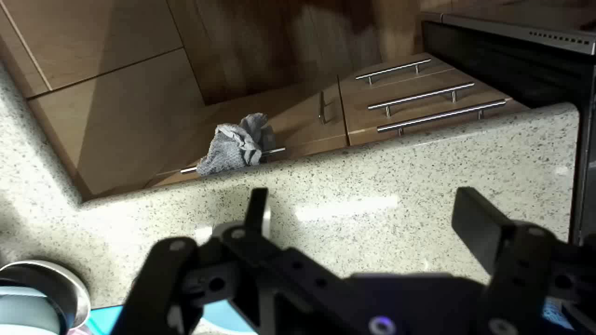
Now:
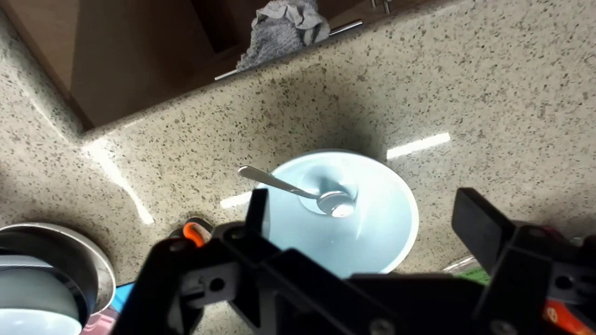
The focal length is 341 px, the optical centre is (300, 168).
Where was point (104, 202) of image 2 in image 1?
[89, 251]
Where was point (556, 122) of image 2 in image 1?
[404, 237]
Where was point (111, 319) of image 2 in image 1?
[84, 333]
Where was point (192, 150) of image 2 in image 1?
[156, 225]
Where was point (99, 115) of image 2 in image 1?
[95, 186]
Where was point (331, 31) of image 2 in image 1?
[262, 154]
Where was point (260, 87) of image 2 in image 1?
[204, 192]
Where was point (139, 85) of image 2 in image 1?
[131, 152]
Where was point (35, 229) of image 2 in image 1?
[35, 265]
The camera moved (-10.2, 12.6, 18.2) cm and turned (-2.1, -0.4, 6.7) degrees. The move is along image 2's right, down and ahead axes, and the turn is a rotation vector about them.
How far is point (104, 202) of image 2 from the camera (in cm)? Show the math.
Same point in image 1: (89, 251)
Lens distortion: small
With the camera's turn undone = (89, 251) rotated by (2.1, 0.4, -6.7) degrees = (104, 261)
Parallax in y = 261 - 202 = 59 px
Pixels from centre = 261 - 168 = 93 px
Depth = (focal length * move down - pixels from centre * move ahead) / parallax = (341 * 12.6 - 93 * 18.2) / 59 = (4296.6 - 1692.6) / 59 = 2604 / 59 = 44.1 cm
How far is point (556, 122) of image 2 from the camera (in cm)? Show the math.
Same point in image 1: (404, 237)
Lens distortion: small
With the camera's turn undone = (404, 237) rotated by (2.1, 0.4, -6.7) degrees = (413, 212)
Parallax in x = 413 - 556 = -143 px
Pixels from centre = 413 - 300 = 113 px
Depth = (focal length * move right - pixels from centre * move ahead) / parallax = (341 * (-10.2) - 113 * 18.2) / (-143) = (-3478.2 - 2056.6) / (-143) = -5534.8 / (-143) = 38.7 cm
